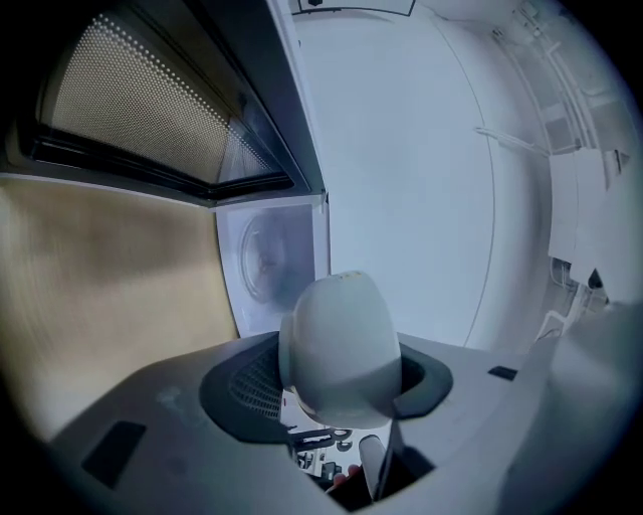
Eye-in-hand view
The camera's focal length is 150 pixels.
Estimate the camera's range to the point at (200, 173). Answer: 14 centimetres
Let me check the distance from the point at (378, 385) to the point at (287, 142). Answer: 17 centimetres
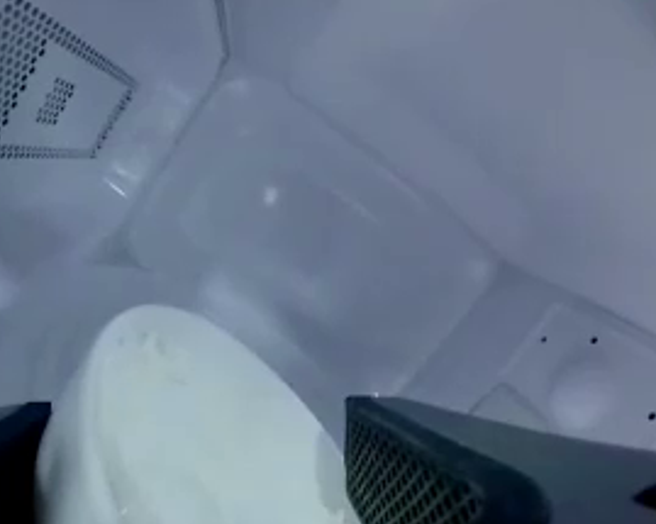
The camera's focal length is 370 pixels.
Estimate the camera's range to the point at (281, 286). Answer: 29 centimetres
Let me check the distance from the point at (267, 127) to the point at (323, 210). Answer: 8 centimetres
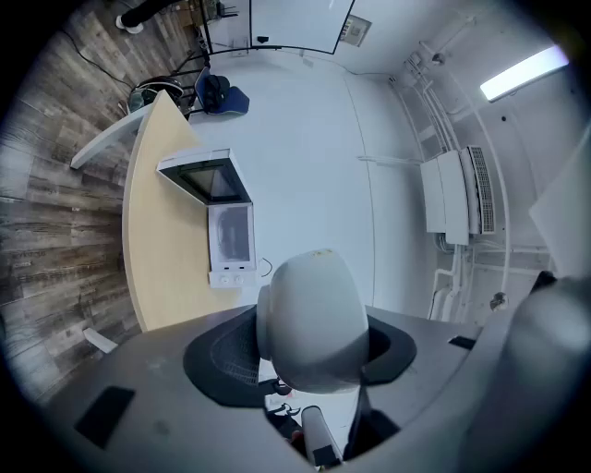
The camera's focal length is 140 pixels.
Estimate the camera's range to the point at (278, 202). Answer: 119 centimetres
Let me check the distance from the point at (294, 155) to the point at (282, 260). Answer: 98 centimetres
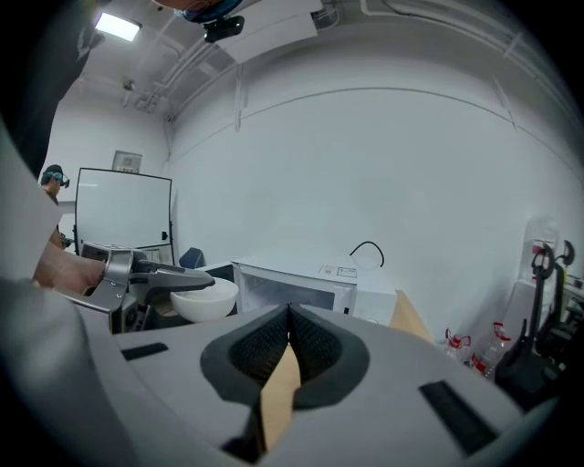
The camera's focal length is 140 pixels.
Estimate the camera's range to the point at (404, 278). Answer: 65 centimetres
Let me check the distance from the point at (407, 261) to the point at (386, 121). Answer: 85 centimetres
